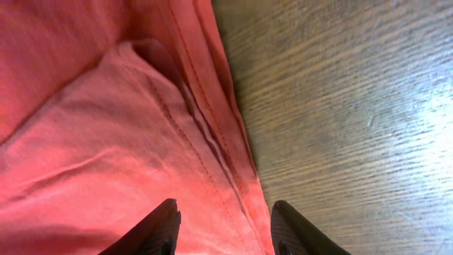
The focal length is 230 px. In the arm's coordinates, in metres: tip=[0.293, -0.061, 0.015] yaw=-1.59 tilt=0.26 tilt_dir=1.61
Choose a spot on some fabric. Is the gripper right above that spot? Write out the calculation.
Fabric: at (123, 132)
Spot straight below the gripper: (237, 175)
Gap right in the image: about -0.063 m
Gap up in the image: about 0.017 m
Image right, in the arm's axes = (cos(yaw), sin(yaw)) = (cos(-1.59), sin(-1.59)) = (-0.019, -1.000)
Image up, in the arm's axes = (-sin(yaw), cos(yaw)) = (1.000, -0.019)
Move = gap right * image right + gap up * image up = -0.063 * (-0.019, -1.000) + 0.017 * (1.000, -0.019) = (0.018, 0.063) m
Target = tip + move = (0.293, -0.061) + (0.018, 0.063) = (0.311, 0.002) m
Length of the move = sqrt(0.018^2 + 0.063^2) = 0.066 m
Lined up (within 0.02 m)? 0.066 >= 0.02, so no
